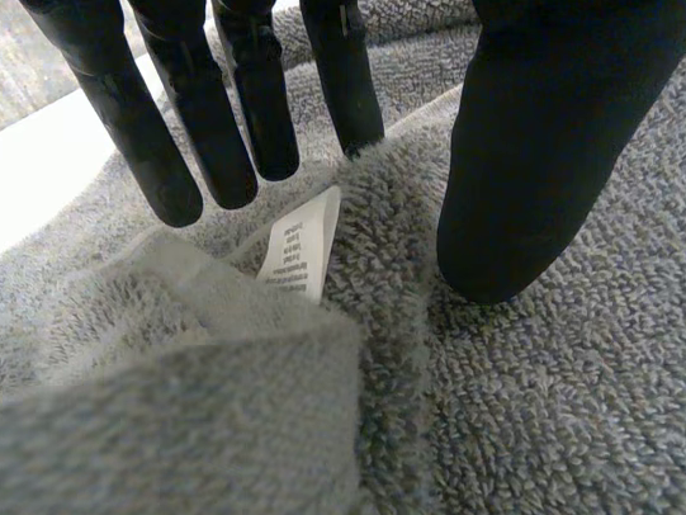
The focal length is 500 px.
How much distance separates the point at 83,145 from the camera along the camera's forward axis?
16.77 inches

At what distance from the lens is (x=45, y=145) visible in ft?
1.45

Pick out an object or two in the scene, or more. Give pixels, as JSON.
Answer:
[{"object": "white label", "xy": [301, 244]}]

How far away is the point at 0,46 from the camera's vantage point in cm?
47.2

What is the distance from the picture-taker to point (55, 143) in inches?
17.29

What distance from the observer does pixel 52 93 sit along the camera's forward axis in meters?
0.51

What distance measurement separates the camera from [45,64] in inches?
19.77
